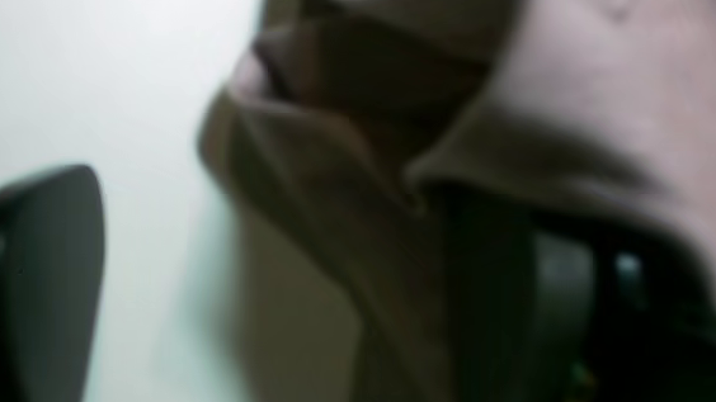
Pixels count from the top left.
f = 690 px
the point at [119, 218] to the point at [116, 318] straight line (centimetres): 1.8
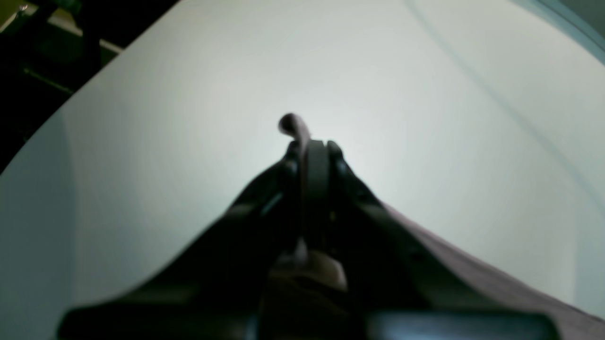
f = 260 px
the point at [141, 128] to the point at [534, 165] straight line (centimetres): 38.4
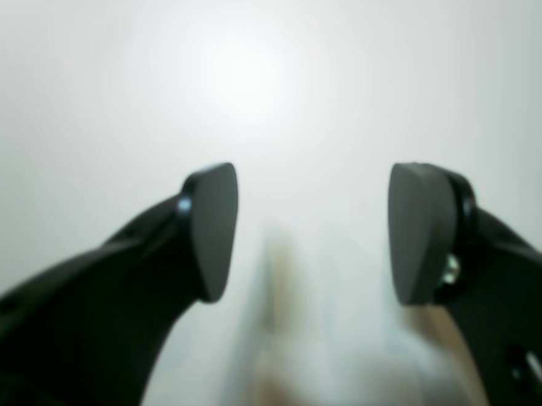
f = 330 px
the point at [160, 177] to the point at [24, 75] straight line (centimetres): 8.6
